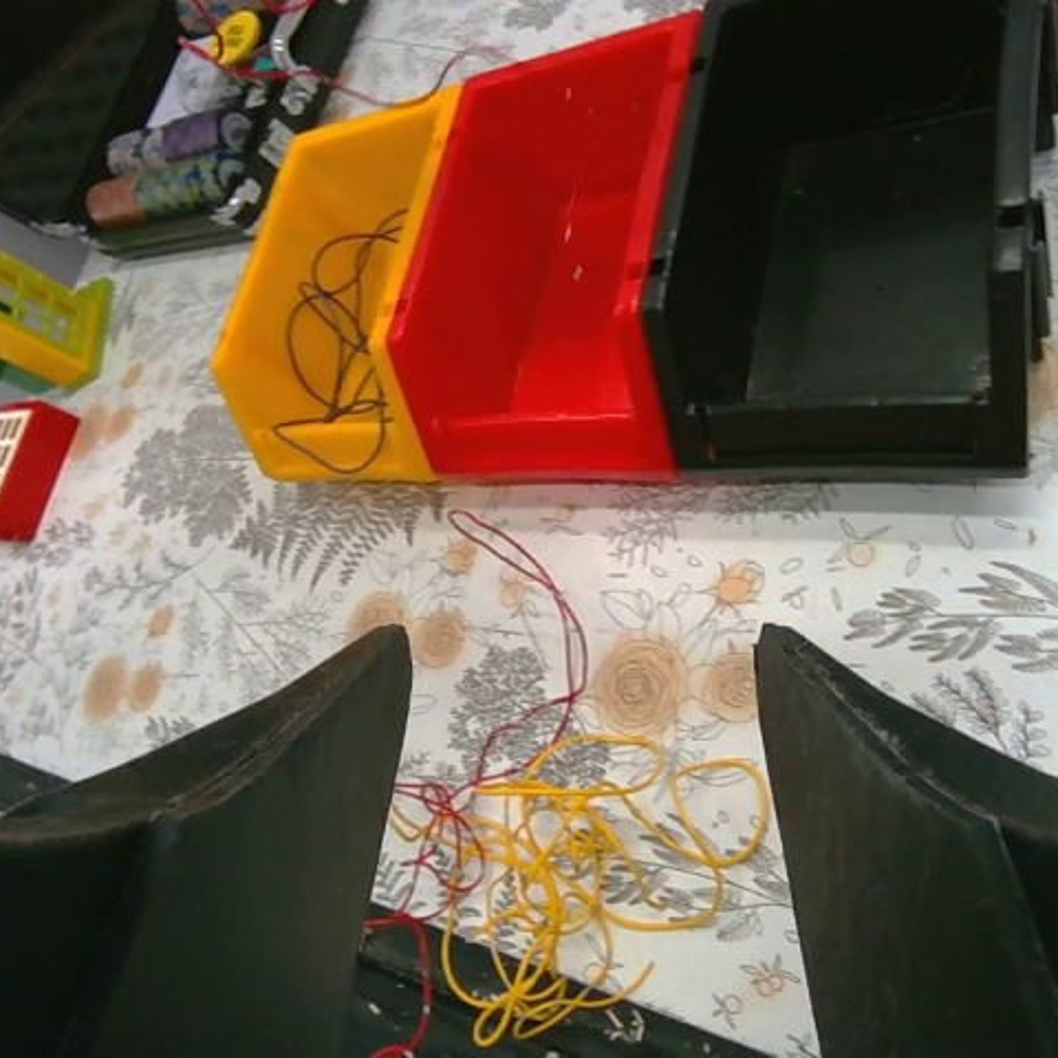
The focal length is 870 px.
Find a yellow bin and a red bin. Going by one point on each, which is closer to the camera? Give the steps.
Yellow bin: pixel (347, 210), depth: about 47.7 cm
Red bin: pixel (516, 342), depth: about 42.1 cm
Depths: 42.1 < 47.7
Closer: red bin
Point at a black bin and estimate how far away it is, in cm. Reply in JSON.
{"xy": [845, 307], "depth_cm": 34.5}
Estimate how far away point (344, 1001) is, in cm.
11.3
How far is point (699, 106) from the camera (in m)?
0.315
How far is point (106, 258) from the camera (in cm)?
72.2
